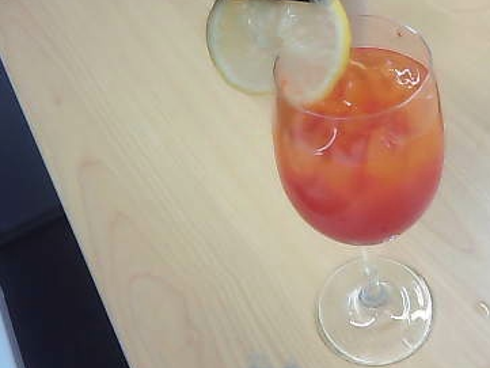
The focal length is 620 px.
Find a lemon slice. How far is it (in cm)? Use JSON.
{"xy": [253, 30], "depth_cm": 25.1}
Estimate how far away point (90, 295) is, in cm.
127.5
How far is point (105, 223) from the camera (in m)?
0.46
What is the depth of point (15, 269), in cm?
133.9
